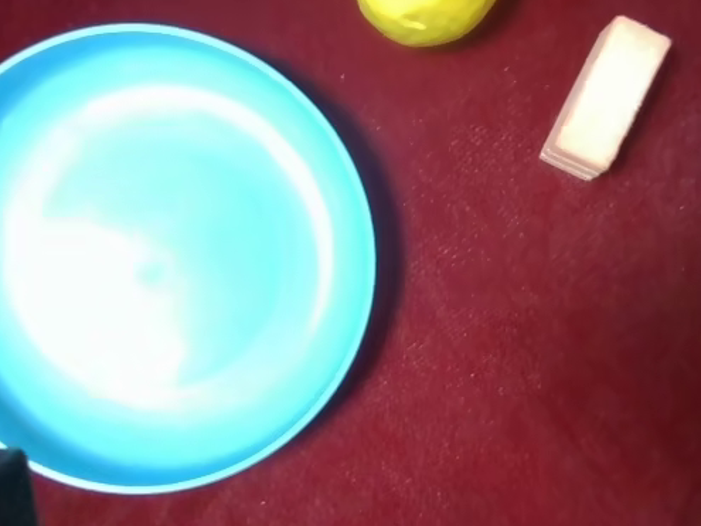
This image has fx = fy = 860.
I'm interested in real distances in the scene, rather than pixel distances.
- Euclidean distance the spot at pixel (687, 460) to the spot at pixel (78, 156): 32.5 centimeters
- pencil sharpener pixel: can't see any pencil sharpener
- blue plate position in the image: (140, 248)
